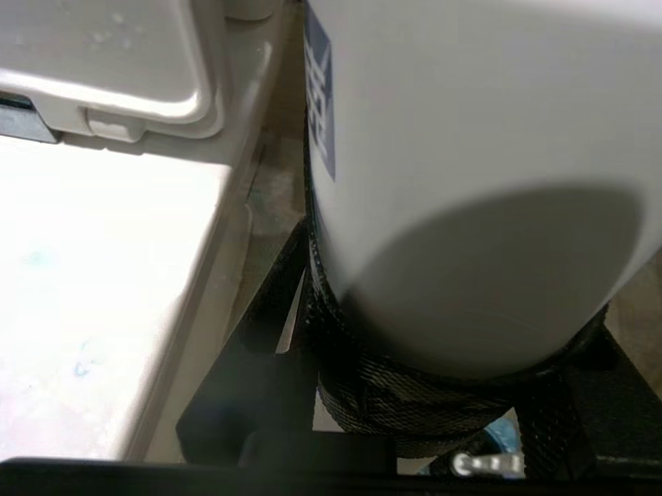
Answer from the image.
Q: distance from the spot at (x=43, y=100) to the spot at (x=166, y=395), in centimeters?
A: 15.0 cm
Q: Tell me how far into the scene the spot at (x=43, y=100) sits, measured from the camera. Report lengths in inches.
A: 8.6 in
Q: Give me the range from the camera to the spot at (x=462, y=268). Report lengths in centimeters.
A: 6.0 cm
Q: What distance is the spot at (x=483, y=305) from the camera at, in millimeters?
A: 64 mm
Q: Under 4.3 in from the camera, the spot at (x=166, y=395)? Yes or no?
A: no
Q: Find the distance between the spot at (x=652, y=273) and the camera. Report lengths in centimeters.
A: 72.8 cm
